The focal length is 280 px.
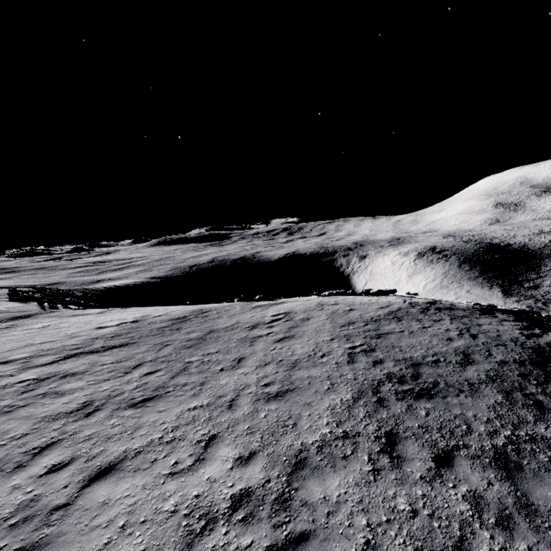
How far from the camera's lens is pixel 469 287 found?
57938 millimetres

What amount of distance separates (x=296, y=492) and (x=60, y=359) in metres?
12.2

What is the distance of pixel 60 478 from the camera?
5.80 metres

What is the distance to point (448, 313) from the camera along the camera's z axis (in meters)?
14.9

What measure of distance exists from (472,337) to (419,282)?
204ft

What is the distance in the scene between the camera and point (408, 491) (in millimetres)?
4984

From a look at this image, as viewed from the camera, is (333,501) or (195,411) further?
(195,411)

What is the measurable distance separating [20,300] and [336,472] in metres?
39.6

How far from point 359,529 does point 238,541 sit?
1.92m

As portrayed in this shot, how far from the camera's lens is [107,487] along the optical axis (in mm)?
5473

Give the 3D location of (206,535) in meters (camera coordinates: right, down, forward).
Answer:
(-1.12, 4.19, 4.45)

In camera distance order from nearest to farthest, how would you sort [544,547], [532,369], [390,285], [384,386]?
1. [544,547]
2. [384,386]
3. [532,369]
4. [390,285]

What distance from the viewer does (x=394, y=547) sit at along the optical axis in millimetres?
4133

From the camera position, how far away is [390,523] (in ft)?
14.6

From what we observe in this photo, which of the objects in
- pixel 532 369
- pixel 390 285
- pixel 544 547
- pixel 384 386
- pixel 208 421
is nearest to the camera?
pixel 544 547

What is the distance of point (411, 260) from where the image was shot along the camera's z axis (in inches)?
3029

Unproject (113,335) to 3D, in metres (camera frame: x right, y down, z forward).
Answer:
(-8.79, 3.24, 14.91)

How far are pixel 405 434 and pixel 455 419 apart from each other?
153cm

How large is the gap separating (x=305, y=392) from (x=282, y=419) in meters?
1.33

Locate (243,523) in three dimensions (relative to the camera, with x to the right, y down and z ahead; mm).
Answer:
(-537, 4131, 4582)

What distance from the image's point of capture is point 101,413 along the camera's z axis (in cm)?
793

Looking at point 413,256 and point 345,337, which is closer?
point 345,337

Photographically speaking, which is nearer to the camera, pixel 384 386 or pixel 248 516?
pixel 248 516
